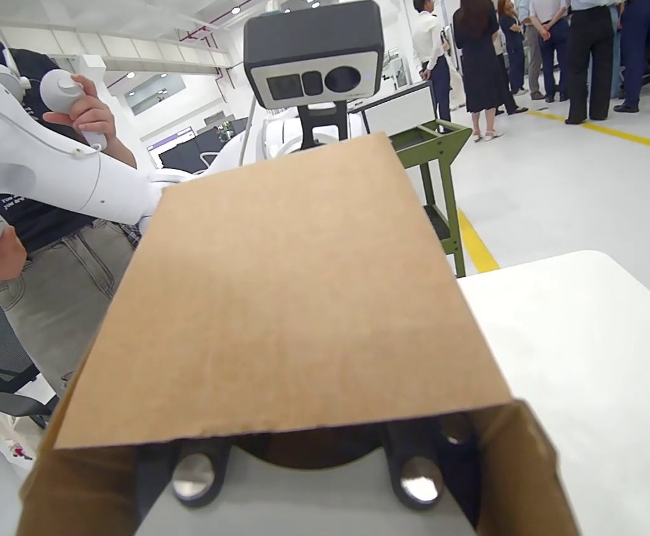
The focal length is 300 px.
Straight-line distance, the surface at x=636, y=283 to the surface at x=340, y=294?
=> 53.0 cm
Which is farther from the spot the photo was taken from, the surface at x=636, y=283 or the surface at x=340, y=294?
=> the surface at x=636, y=283
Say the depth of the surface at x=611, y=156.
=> 181.2 cm
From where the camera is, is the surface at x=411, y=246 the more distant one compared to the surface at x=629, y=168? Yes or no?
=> no
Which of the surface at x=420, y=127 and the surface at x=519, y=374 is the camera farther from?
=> the surface at x=420, y=127
